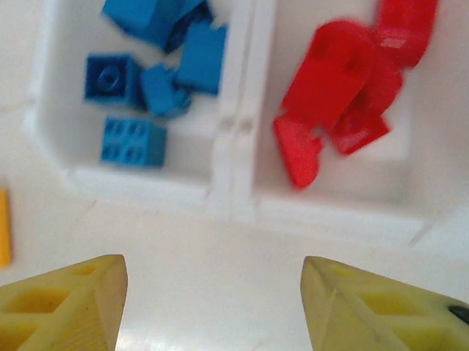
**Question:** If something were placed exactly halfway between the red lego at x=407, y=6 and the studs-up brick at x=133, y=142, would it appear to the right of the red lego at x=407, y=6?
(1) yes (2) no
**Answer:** (2)

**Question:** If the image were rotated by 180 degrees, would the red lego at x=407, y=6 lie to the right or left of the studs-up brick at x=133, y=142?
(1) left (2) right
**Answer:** (1)

